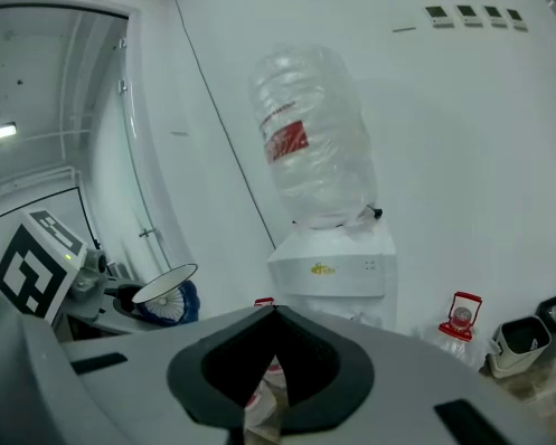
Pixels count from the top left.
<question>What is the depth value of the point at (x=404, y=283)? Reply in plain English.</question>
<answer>Close to 55.0 cm.</answer>
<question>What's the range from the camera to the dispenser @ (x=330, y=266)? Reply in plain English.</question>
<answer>The depth is 35.0 cm.</answer>
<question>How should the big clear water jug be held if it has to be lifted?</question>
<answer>Firmly, with both hands, keeping it steady</answer>
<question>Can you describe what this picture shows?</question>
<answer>A gripper's view of a white-walled room with a wrapped water jug on a dispenser, a black-and-white patterned marker box on the left, and a few items with red handles lower down.</answer>
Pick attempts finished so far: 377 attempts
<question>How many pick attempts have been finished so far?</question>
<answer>So far, 377 pick attempts have been finished.</answer>
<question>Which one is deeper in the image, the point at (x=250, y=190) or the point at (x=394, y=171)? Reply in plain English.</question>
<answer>The point at (x=250, y=190) is further.</answer>
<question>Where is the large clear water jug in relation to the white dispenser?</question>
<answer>The jug is sitting on top of the white dispenser.</answer>
